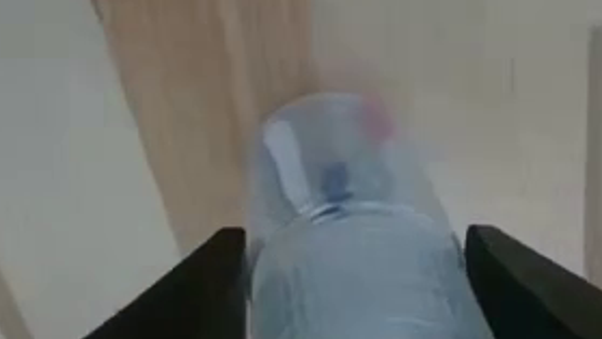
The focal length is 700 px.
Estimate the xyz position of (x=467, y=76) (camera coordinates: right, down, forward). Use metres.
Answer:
(0.033, -0.019, 0.139)

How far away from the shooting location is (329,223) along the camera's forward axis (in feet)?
0.299

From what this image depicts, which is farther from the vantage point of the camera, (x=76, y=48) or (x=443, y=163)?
(x=443, y=163)

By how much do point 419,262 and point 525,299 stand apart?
13 millimetres

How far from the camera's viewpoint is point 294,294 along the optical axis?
8.5 cm

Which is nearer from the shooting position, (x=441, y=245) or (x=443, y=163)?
(x=441, y=245)

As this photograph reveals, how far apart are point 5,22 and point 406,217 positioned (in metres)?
0.076

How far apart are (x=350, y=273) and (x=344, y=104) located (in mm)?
60

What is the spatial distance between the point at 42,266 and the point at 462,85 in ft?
0.313

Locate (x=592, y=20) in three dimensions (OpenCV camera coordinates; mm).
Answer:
(57, -29, 137)

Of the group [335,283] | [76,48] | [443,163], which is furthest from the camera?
[443,163]

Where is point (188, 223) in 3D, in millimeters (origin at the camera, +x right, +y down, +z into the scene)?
(-24, 11, 148)

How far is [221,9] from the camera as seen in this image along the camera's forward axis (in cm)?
12.3

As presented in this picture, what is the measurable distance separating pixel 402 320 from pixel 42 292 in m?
0.100

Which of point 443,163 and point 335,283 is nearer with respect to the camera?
point 335,283

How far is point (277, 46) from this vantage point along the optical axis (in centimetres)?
12.9

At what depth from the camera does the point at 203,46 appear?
127mm

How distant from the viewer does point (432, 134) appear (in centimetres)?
14.6

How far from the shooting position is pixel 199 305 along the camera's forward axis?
7.9cm

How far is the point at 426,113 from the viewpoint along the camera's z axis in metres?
0.143

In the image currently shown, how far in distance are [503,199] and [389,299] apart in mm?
86

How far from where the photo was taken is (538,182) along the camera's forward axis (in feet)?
0.517

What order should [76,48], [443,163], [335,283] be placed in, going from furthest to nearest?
1. [443,163]
2. [76,48]
3. [335,283]
